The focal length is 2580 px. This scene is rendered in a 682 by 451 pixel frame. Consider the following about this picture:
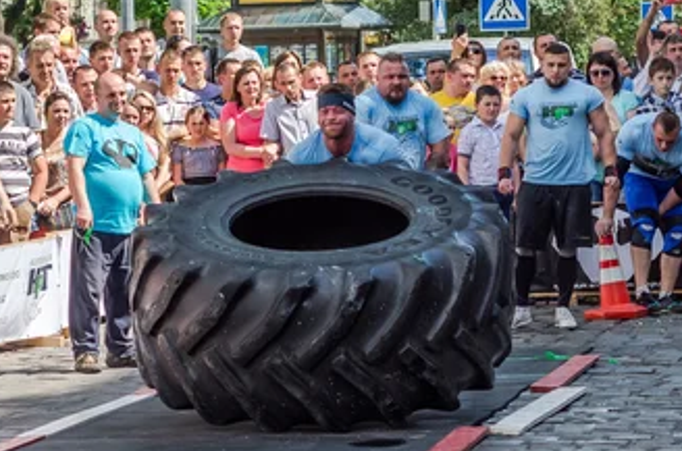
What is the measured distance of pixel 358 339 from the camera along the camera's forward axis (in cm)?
1117

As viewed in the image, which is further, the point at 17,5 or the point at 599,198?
the point at 17,5

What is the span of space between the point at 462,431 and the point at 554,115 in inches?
233

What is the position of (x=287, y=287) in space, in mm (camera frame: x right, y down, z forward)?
(-228, 269, 11121)

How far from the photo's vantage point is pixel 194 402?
37.9ft

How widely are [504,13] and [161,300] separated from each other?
2075cm

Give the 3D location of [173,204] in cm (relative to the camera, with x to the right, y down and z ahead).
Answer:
(-81, -10, 1249)

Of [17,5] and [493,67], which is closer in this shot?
[493,67]

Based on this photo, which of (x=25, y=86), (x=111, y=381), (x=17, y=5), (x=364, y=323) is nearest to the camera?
(x=364, y=323)

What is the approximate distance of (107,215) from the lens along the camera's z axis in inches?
599

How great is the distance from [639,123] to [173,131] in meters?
3.34

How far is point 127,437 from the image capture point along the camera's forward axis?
11.7 metres

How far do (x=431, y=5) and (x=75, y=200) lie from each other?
145 feet

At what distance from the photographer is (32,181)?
55.3 ft

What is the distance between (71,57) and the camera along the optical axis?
61.9 ft

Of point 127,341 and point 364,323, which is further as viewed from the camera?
point 127,341

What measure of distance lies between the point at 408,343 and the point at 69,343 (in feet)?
20.9

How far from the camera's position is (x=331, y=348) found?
11141mm

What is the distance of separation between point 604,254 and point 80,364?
14.3 feet

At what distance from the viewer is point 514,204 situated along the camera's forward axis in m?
18.0

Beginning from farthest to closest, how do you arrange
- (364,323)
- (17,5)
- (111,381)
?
(17,5), (111,381), (364,323)

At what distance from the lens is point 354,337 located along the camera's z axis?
36.6ft

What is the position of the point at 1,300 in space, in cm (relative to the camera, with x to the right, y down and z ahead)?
(-213, 47, 1616)
